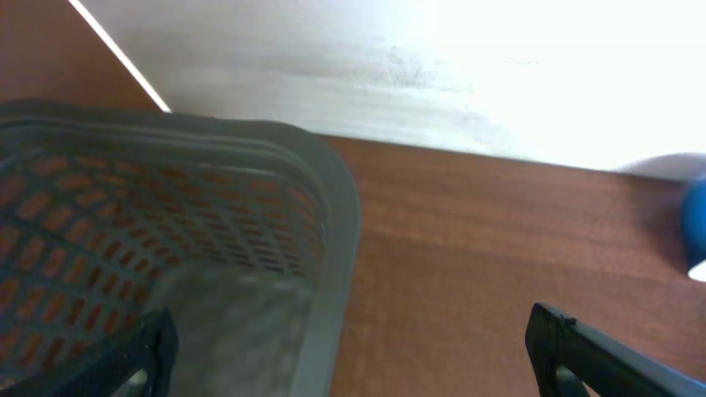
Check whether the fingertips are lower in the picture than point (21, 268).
yes

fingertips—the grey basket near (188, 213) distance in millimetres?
~278 millimeters

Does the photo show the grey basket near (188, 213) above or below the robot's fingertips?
above

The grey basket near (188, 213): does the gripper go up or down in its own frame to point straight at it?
down

